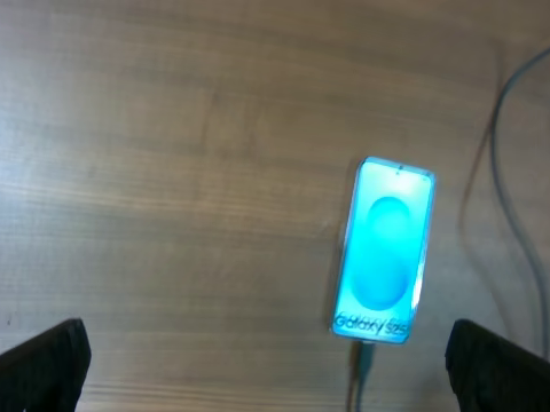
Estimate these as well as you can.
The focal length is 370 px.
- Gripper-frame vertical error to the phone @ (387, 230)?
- Move the gripper 0.081 metres down.
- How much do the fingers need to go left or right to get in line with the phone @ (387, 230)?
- Close to 0.096 metres to the right.
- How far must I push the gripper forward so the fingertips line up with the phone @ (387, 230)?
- Roughly 0.198 metres.
